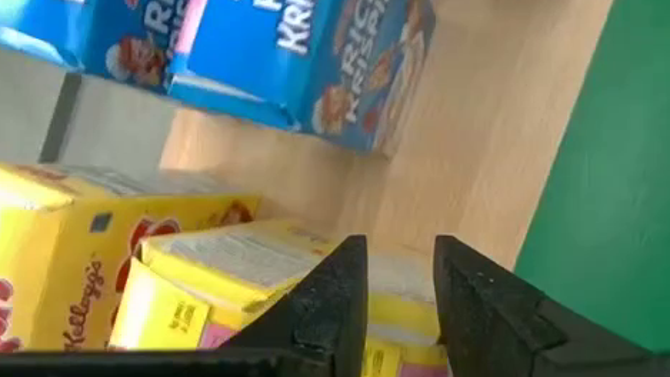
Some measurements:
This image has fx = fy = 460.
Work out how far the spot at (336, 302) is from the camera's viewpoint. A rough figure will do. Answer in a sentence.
The spot at (336, 302) lies at roughly 3 in from the camera.
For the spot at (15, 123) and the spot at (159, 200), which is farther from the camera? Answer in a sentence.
Seen from the camera, of the spot at (15, 123) and the spot at (159, 200) the further one is the spot at (15, 123).
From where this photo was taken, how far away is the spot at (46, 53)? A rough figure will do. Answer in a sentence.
The scene depth at the spot at (46, 53) is 5 in.
